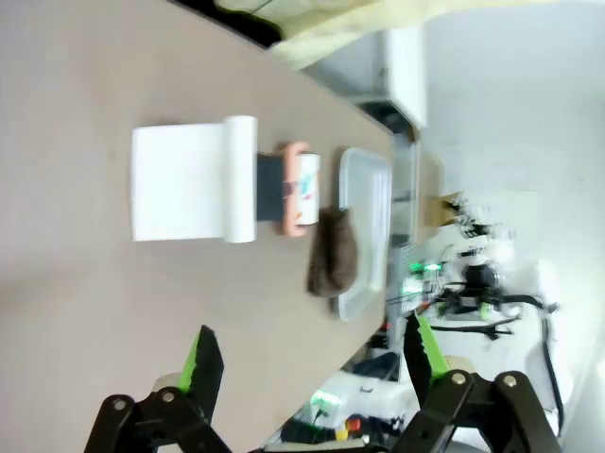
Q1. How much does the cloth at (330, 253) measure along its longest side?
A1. Estimated 0.165 m.

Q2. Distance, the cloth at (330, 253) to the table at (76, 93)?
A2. Estimated: 0.477 m.

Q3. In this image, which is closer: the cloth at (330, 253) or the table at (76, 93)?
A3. Pretty sure it's the table.

